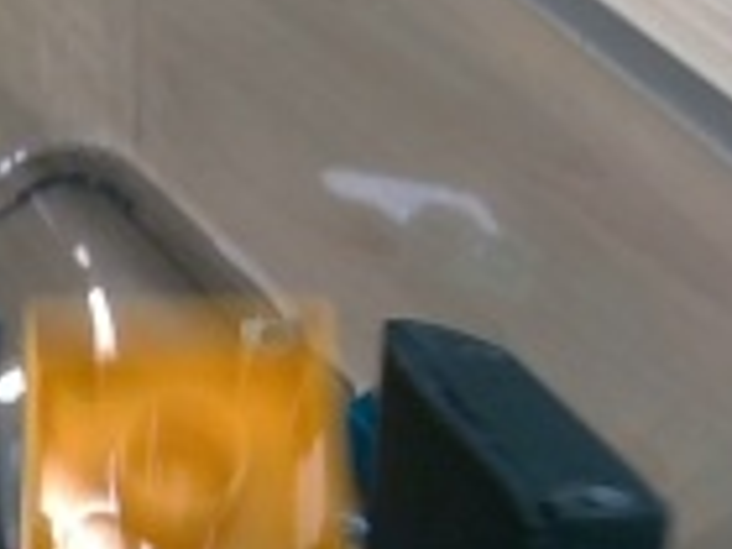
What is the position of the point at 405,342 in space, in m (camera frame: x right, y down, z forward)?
(0.003, 0.006, 0.096)

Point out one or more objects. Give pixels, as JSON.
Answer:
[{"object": "blurred orange brick", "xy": [180, 467]}]

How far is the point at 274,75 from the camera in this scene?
0.271 metres

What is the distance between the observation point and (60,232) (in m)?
0.311

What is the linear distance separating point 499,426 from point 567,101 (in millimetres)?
129

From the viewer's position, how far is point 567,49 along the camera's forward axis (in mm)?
198

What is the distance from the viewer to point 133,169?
0.324 meters

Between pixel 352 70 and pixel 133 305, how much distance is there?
94 millimetres

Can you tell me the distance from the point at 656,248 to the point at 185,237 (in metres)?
0.146

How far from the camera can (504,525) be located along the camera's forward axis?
0.254 ft

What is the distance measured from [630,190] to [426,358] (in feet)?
0.389

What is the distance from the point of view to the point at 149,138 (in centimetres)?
32.5

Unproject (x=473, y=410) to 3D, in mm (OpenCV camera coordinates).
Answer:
(7, 10, 87)

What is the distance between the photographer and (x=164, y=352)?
9.7 cm

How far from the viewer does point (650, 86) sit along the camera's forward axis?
190 mm
